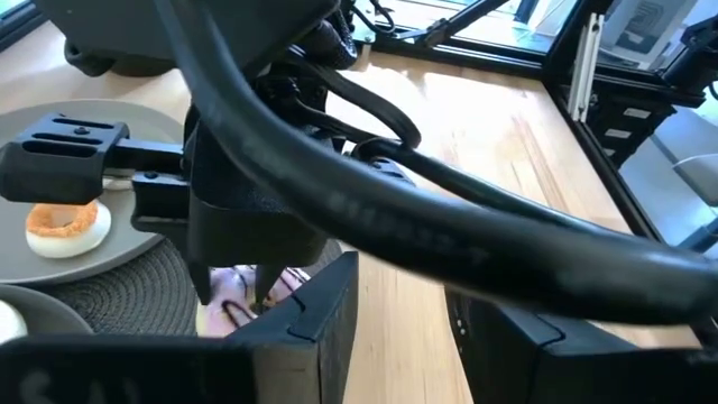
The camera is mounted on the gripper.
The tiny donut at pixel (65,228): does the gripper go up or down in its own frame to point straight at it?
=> Down
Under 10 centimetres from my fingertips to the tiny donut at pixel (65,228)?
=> No
